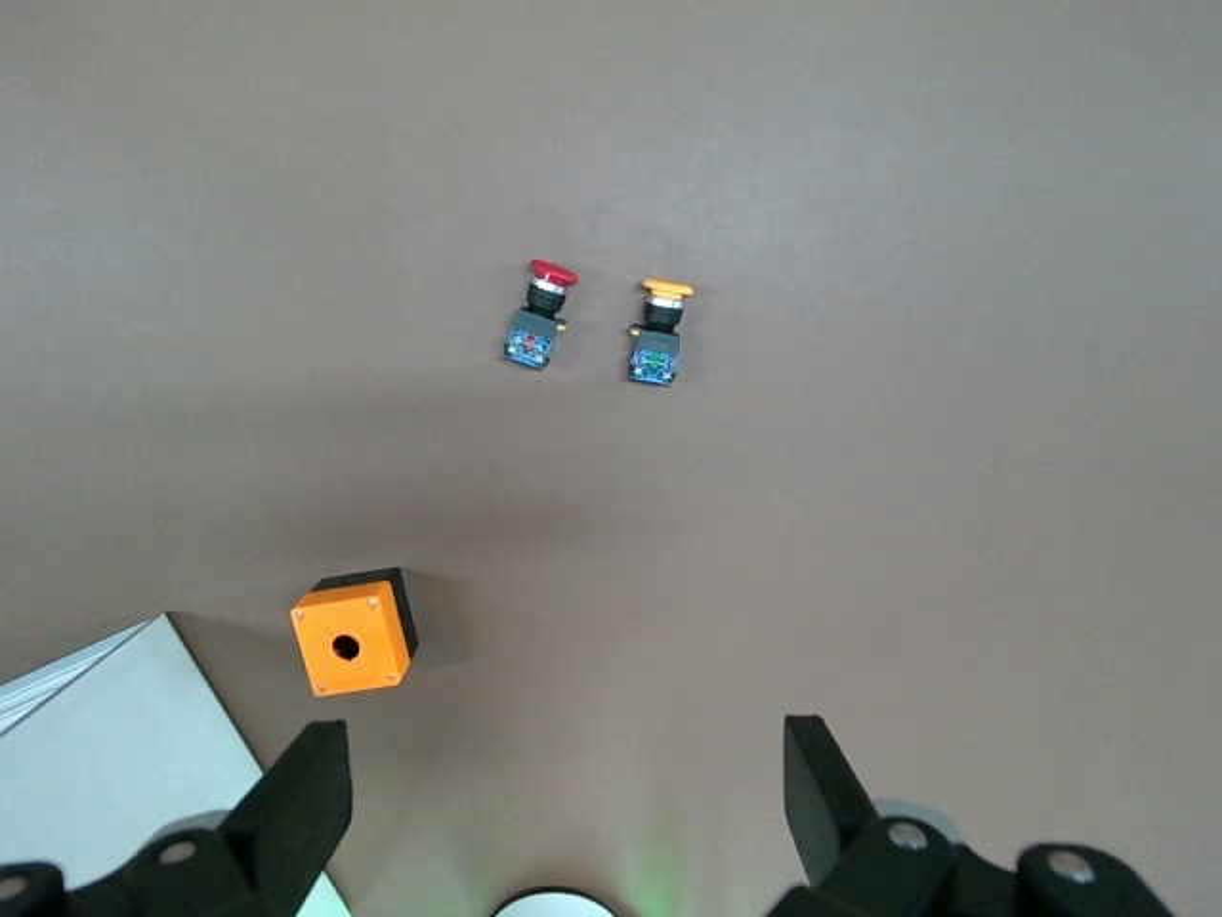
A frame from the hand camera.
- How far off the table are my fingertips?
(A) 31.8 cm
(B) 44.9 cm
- B
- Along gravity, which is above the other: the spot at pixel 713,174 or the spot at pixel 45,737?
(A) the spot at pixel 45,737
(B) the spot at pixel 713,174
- A
